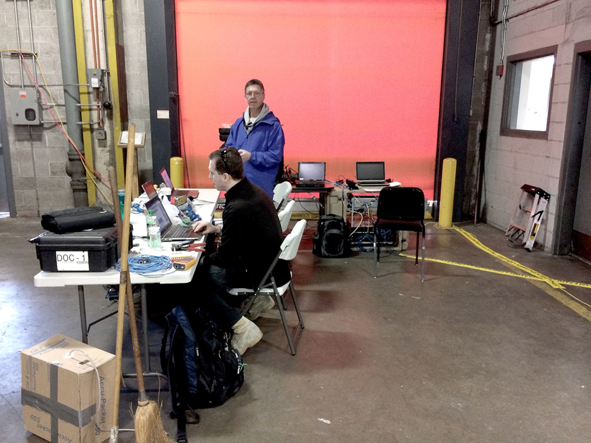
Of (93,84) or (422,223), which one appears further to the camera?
(93,84)

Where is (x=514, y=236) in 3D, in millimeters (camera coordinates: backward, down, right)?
(-5586, 170, 2439)

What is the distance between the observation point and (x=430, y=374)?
2816mm

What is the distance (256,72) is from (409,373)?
464 cm

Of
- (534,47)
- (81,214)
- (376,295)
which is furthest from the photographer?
(534,47)

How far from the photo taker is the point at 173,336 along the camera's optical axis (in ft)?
7.79

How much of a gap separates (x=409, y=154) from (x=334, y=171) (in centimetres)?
101

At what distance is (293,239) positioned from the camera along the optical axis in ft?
9.34

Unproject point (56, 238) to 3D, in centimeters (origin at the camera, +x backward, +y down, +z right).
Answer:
(-232, 8, -111)

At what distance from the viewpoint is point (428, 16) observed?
6.29m

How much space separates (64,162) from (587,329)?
595 cm

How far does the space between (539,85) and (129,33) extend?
4973 mm

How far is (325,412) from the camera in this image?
245 cm

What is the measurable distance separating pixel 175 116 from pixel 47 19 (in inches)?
74.0

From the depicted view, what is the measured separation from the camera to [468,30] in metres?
6.15

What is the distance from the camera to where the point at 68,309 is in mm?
3634

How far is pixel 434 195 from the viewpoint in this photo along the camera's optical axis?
6613 mm

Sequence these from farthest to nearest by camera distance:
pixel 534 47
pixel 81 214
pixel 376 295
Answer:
pixel 534 47, pixel 376 295, pixel 81 214

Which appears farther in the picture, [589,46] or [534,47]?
[534,47]

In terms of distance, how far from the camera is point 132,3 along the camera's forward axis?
244 inches

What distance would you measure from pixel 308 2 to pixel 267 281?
4462mm

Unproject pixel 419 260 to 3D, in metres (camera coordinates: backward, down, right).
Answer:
(-4.93, 0.38, 1.22)

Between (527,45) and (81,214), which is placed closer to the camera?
(81,214)
